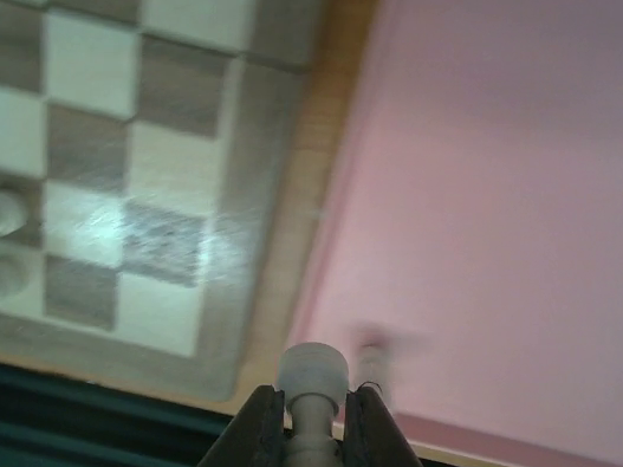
Relative to the camera, pixel (x=63, y=263) sits at a depth of 0.183 metres.
Relative to the camera, pixel (x=583, y=410) sits at a depth of 0.218 metres.
Relative to the camera, pixel (x=428, y=123) sits at a depth of 0.175 metres.
